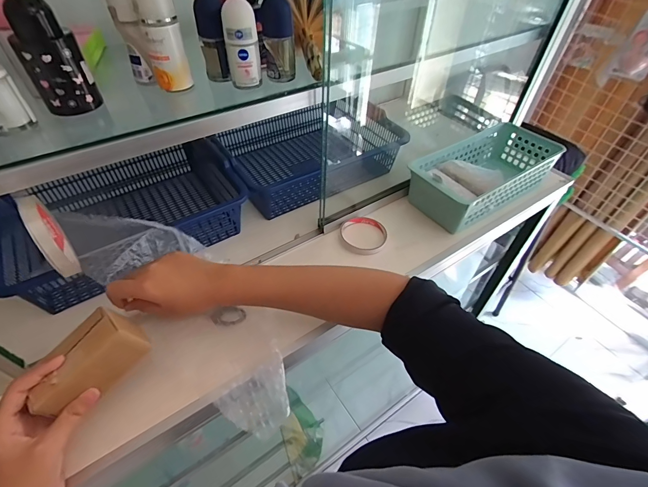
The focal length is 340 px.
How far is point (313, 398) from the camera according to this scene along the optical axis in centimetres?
141.8

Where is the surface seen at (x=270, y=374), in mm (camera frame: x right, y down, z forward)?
(-66, 163, 421)

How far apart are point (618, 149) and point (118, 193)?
1.859 meters

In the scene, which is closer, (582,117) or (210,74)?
(210,74)

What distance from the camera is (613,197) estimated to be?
4.927 feet

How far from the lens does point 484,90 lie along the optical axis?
1.647 metres

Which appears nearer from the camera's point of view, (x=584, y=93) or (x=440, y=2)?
(x=584, y=93)

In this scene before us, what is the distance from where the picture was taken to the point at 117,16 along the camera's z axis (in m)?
0.362

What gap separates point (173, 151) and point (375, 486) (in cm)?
65.0

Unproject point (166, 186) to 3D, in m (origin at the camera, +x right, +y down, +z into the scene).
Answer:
(-0.315, -0.114, 0.673)

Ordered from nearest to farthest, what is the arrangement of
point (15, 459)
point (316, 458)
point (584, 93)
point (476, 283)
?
point (15, 459) → point (476, 283) → point (316, 458) → point (584, 93)

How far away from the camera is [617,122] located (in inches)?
54.89

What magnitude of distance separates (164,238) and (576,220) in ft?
5.956

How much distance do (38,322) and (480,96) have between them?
191.9cm

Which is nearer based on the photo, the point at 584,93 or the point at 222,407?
the point at 222,407

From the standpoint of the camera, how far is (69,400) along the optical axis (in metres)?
0.330

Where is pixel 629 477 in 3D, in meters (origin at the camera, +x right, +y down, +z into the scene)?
(0.168, 0.128, 0.186)

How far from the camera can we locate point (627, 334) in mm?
1808

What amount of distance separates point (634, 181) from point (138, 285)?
1.905 m

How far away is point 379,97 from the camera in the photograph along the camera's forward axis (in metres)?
1.107

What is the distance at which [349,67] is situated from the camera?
119.9 centimetres

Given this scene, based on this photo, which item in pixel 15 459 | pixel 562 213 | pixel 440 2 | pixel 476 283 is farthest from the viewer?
pixel 440 2

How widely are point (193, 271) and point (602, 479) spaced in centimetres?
38.1
